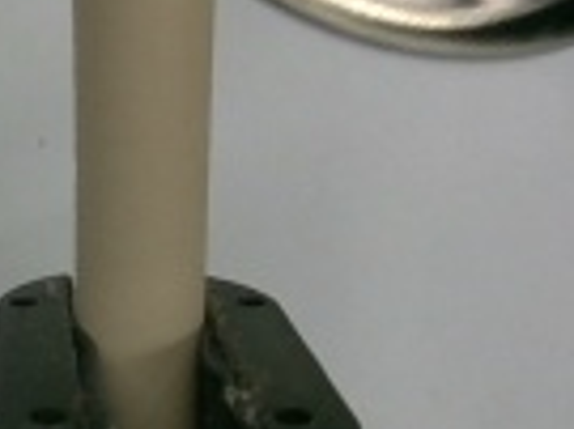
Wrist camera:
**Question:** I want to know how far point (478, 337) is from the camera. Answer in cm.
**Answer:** about 17.6 centimeters

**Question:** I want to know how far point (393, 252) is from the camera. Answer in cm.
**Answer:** about 17.7 centimeters

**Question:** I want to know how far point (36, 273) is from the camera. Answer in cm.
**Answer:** about 15.0 centimeters

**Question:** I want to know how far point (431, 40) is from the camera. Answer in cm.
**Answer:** about 19.8 centimeters

